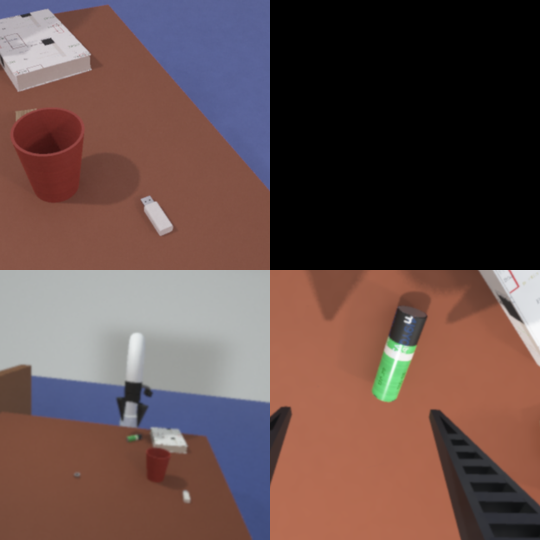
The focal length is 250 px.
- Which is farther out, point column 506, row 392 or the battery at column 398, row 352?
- Point column 506, row 392.
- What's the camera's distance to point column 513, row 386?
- 23 centimetres.
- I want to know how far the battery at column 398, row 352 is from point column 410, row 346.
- 1 centimetre.
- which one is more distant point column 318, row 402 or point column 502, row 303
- Point column 318, row 402.
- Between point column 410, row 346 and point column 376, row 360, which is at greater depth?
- Point column 376, row 360.
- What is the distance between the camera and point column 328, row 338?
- 17 centimetres.
